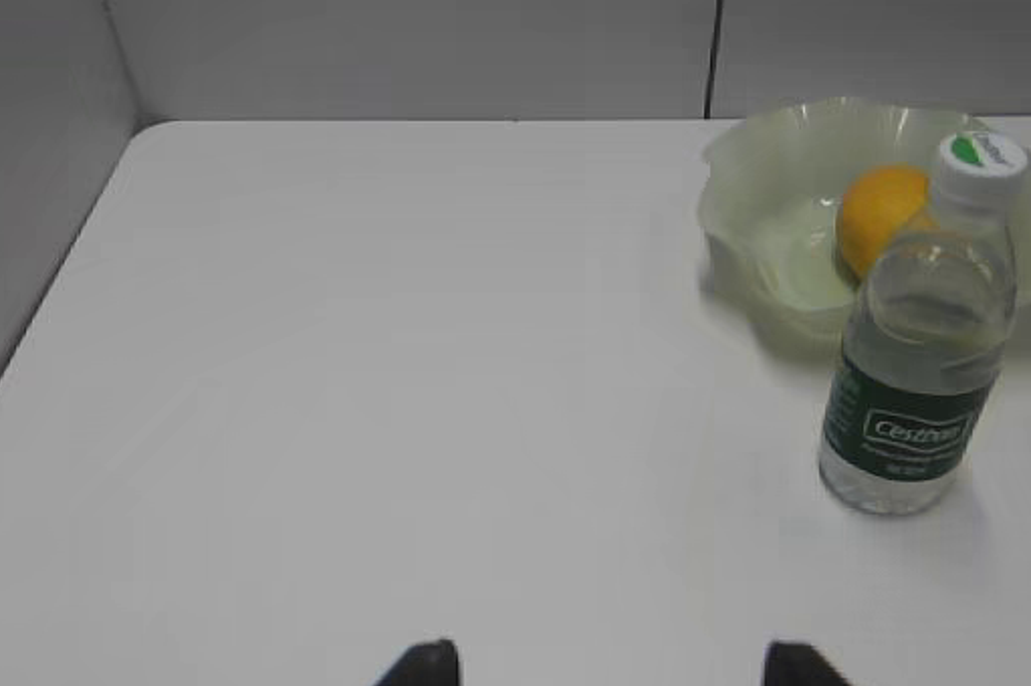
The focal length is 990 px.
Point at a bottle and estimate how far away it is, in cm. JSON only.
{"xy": [933, 317], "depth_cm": 38.0}
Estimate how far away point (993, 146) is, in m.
0.352
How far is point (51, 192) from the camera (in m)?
0.569
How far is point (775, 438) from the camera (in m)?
0.489
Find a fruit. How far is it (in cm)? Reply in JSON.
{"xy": [882, 196], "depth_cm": 54.9}
